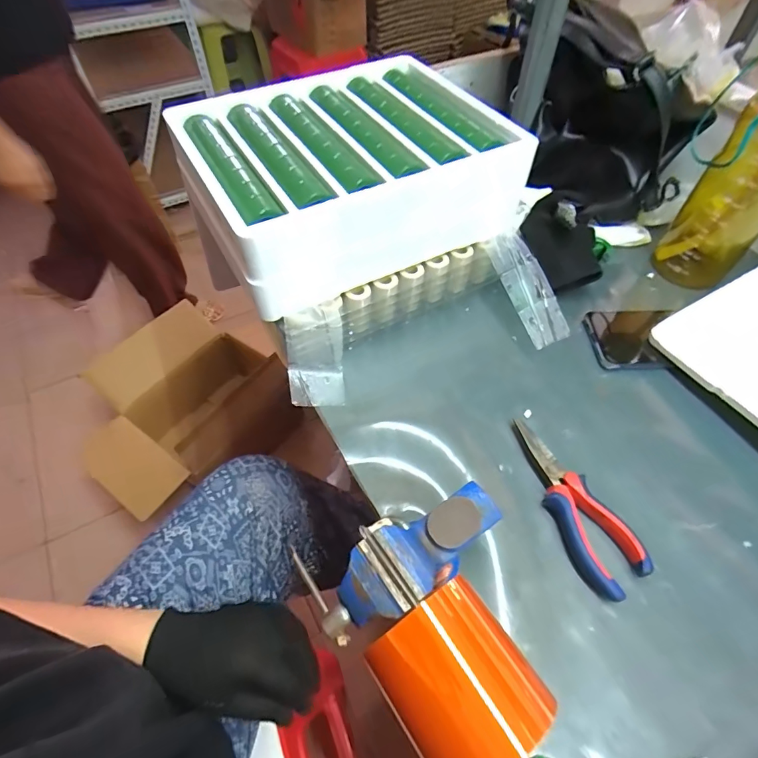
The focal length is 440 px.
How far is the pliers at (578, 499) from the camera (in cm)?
38.4
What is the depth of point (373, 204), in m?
0.443
